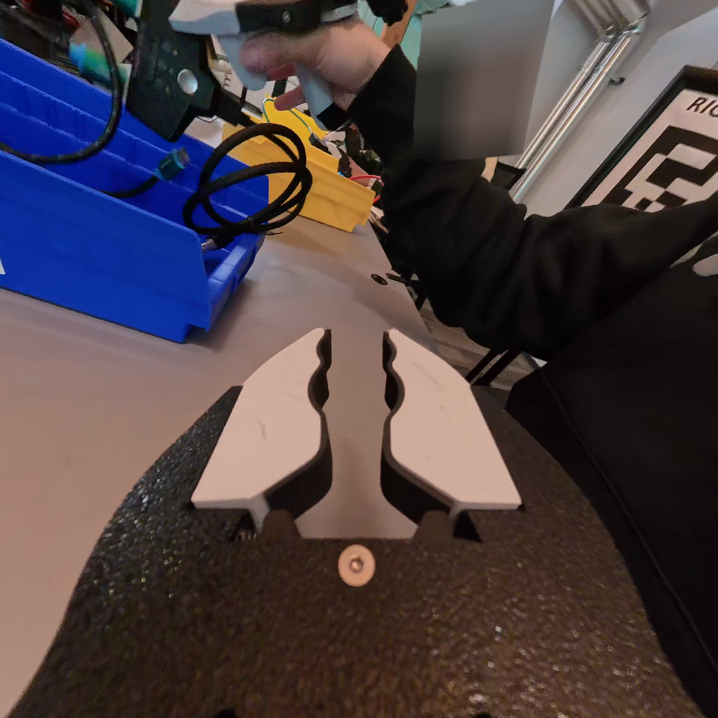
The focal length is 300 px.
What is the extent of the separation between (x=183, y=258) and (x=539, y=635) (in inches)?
8.97

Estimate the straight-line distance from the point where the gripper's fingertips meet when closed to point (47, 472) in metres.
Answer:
0.172

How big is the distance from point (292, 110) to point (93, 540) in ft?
4.221

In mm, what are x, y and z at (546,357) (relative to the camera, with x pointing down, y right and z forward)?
(-2, 240, 385)

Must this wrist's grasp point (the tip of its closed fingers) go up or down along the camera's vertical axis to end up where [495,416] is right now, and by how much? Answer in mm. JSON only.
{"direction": "down", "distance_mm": 27}

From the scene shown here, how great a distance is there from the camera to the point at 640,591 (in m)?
0.202

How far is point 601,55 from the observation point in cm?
277.7

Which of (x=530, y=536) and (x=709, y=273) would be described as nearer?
(x=530, y=536)

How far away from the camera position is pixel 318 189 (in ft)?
1.999

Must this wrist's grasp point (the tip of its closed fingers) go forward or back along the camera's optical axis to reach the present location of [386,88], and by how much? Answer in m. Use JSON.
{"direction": "forward", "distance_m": 0.129}

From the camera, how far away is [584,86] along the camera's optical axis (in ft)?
9.380

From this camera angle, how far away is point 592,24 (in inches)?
106.57

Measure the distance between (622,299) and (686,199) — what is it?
0.350 m

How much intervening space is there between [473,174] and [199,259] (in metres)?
0.282

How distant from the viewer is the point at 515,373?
2163mm

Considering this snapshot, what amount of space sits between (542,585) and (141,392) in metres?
0.237

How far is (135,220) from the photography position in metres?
0.175

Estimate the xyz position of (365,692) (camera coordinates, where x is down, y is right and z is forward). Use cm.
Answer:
(4.1, 0.1, 3.8)

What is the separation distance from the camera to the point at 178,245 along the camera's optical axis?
186mm

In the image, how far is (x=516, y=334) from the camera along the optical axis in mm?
382

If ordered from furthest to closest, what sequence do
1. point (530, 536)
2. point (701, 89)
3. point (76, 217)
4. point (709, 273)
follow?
point (701, 89) → point (709, 273) → point (76, 217) → point (530, 536)

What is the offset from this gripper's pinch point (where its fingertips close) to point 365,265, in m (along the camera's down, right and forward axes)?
(-0.170, 0.014, 0.439)

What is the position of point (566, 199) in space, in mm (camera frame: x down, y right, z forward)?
(-1560, 2031, 2946)

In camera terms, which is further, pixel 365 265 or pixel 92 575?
pixel 365 265

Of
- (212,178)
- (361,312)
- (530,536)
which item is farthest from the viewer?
(361,312)

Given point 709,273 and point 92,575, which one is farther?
point 709,273

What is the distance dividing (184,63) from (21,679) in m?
0.382
